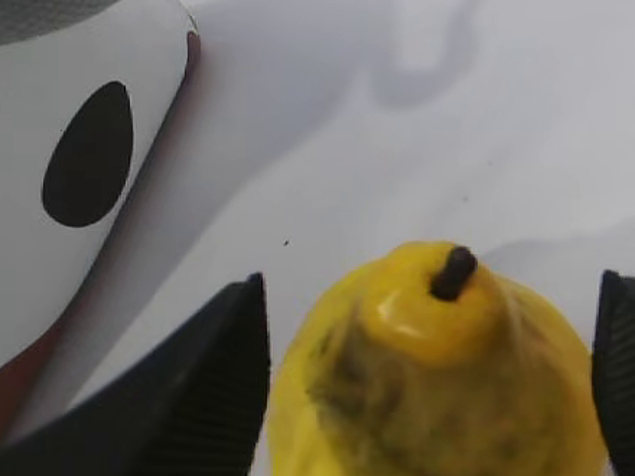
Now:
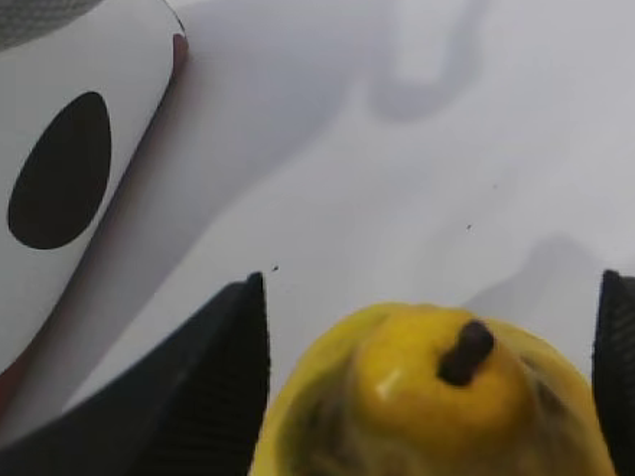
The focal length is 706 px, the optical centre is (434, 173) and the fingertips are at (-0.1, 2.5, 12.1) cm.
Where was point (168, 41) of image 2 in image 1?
[182, 38]
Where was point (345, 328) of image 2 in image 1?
[349, 279]
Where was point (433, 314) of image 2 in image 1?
[425, 244]
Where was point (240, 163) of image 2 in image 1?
[251, 150]
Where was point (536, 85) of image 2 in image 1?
[527, 72]
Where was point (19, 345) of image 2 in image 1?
[45, 324]
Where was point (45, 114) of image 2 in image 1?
[76, 100]
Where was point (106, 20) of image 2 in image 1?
[125, 16]
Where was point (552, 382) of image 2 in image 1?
[535, 317]
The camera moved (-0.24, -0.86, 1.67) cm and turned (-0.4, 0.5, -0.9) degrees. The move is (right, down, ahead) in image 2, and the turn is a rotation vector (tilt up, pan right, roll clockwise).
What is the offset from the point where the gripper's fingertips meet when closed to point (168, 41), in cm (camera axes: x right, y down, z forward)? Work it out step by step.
In image 1: (182, 38)
Lens distortion: small, but the point shifts too little to triangulate reliably
Depth by eye ~ 28.6 cm
Right of the camera = (x - centre x) * depth / focal length = (168 - 434) * 28.6 / 706 = -10.8 cm
Down from the camera = (y - centre y) * depth / focal length = (41 - 173) * 28.6 / 706 = -5.3 cm
From the fingertips = (right, down, depth) - fingertips = (-10.8, -5.3, 28.6) - (-0.1, 2.5, 12.1) = (-10.7, -7.8, 16.5) cm
Between the fingers? no
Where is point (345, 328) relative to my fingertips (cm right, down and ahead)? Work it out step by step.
In image 1: (349, 279)
Lens distortion: small
Without the rotation = (349, 279) rotated by (0.4, -0.5, 0.9) degrees = (341, 273)
Disparity in y = 273 - 328 = -55 px
Pixels from centre = 273 - 173 = 100 px
Depth = (focal length * move down - pixels from centre * move ahead) / disparity = (706 * (-0.86) - 100 * 1.67) / (-55) = (-607.16 - 167) / (-55) = -774.16 / (-55) = 14.1 cm
Right of the camera = (x - centre x) * depth / focal length = (345 - 434) * 14.1 / 706 = -1.8 cm
Down from the camera = (y - centre y) * depth / focal length = (328 - 173) * 14.1 / 706 = 3.1 cm
From the fingertips = (right, down, depth) - fingertips = (-1.8, 3.1, 14.1) - (-0.1, 2.5, 12.1) = (-1.7, 0.6, 2.0) cm
Between the fingers? no
